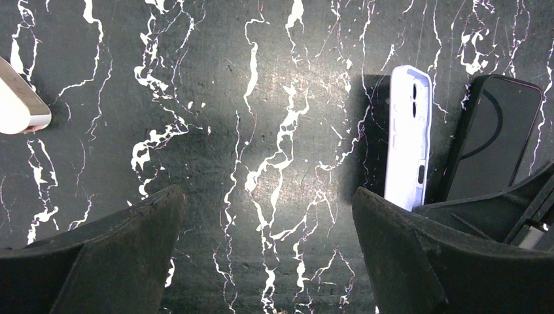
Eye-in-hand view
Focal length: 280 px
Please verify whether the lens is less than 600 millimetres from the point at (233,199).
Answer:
yep
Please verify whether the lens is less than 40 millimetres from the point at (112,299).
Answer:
nope
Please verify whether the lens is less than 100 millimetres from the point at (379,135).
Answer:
nope
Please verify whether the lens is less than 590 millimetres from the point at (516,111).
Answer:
yep
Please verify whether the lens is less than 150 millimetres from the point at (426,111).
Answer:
nope
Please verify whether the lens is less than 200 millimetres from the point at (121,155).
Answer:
nope
